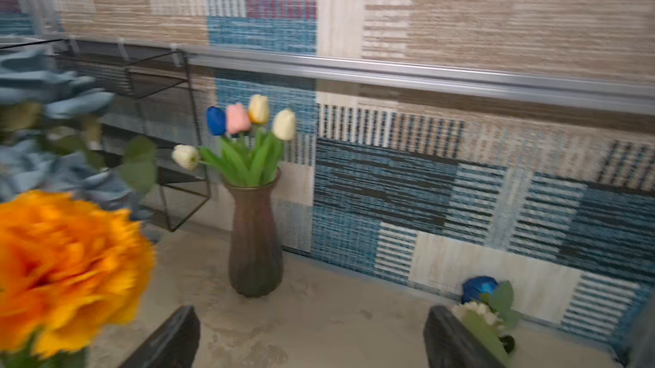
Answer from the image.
Trimming the image upward from its lower edge, which of the cream sunflower at pixel (477,311) or the tulips at pixel (252,123) is the first to be trimmed off?
The cream sunflower.
Which edge of the image, right or left, is the gripper closer to than the cream sunflower at pixel (477,311) is?
Left.
For someone facing the lens head-on, which arm, left or right, could reach the cream sunflower at pixel (477,311) without crossing their body?
Left.
Reading the image from its top edge downward, does the tulips at pixel (252,123) come after the cream sunflower at pixel (477,311)?
No.
